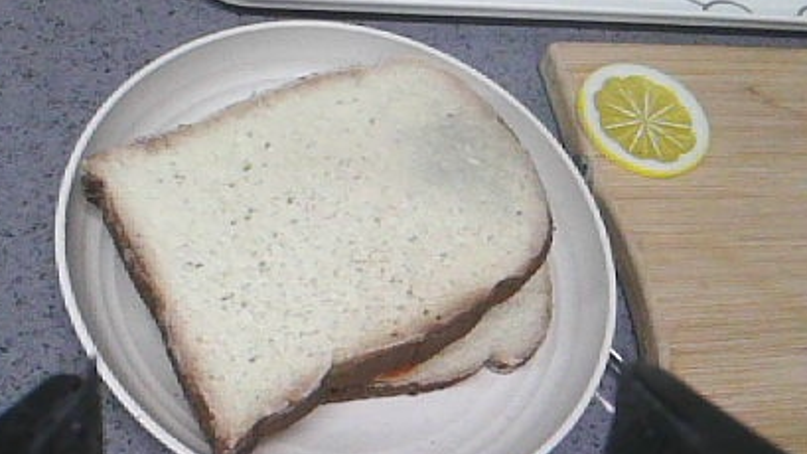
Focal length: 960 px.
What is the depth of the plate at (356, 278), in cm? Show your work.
Actual size ~ 19.5 cm
Edge pixels: (79, 140), (591, 396)
Size in pixels = sqrt((591 - 79)**2 + (396 - 140)**2) = 572 px
Depth = focal length * actual size / size in pixels = 960 * 19.5 / 572 = 32.7 cm
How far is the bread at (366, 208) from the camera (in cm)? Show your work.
Actual size ~ 13.7 cm
Edge pixels: (155, 313), (514, 136)
Size in pixels = sqrt((514 - 155)**2 + (313 - 136)**2) = 400 px
Depth = focal length * actual size / size in pixels = 960 * 13.7 / 400 = 32.9 cm
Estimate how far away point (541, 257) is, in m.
0.318
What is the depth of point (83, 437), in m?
0.100
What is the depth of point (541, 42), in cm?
45.2
